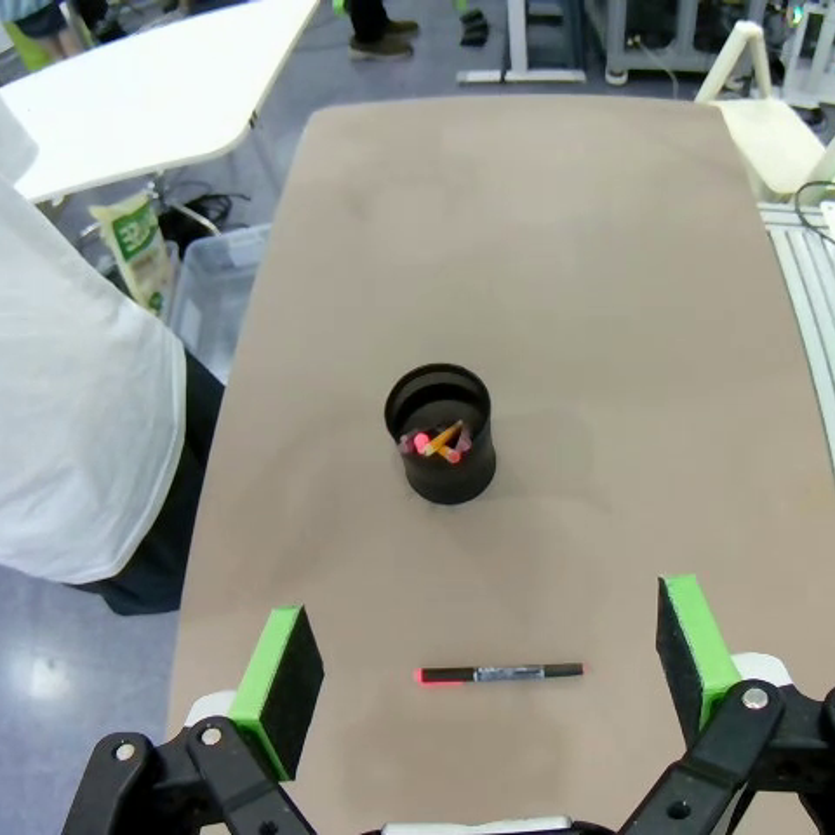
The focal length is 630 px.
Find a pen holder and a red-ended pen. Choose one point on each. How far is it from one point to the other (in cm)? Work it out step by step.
Pen holder: at (435, 395), depth ≈ 51.7 cm
Red-ended pen: at (428, 677), depth ≈ 47.4 cm
Gap across the image ≈ 22.5 cm
Depth gap = 51.7 - 47.4 = 4.3 cm
Total distance = √(gap across the image² + depth gap²) = √(22.5² + 4.3²) = 22.9 cm
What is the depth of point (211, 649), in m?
0.501
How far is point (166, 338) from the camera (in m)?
0.737
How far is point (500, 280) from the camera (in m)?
0.660
